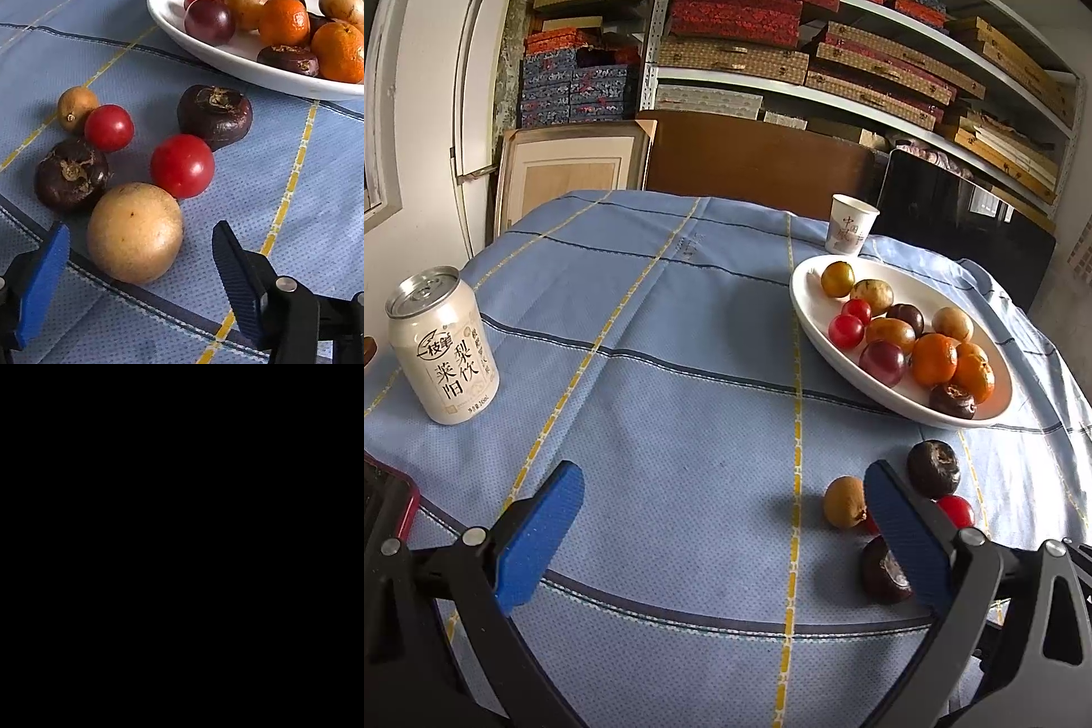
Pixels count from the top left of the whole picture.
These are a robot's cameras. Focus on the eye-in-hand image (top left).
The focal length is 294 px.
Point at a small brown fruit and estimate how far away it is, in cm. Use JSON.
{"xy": [76, 108], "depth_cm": 17.1}
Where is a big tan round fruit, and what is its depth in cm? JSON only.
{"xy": [135, 233], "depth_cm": 11.1}
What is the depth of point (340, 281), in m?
0.108
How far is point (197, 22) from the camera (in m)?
0.201
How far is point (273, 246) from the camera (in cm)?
12.6
